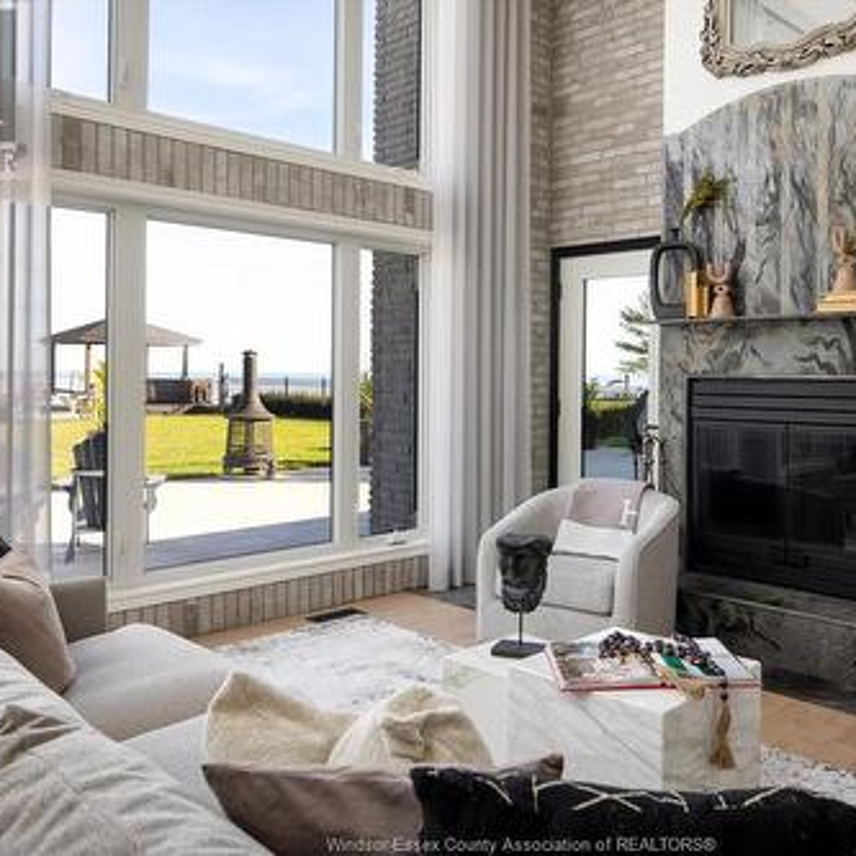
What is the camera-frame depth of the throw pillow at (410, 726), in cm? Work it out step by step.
Opposite edges: (327, 759), (492, 760)
Physical span parallel to the image plane ~ 24.4 cm
Span in pixels = sqrt((492 - 327)**2 + (760 - 759)**2) = 165 px
Focal length ~ 880 px
Distance = focal length * physical span / span in pixels = 880 * 24.4 / 165 = 130.1 cm
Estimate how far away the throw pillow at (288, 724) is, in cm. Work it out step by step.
Opposite edges: (205, 718), (354, 718)
Physical span parallel to the image plane ~ 24.0 cm
Span in pixels = 354 - 205 = 149 px
Distance = focal length * physical span / span in pixels = 880 * 24.0 / 149 = 141.7 cm
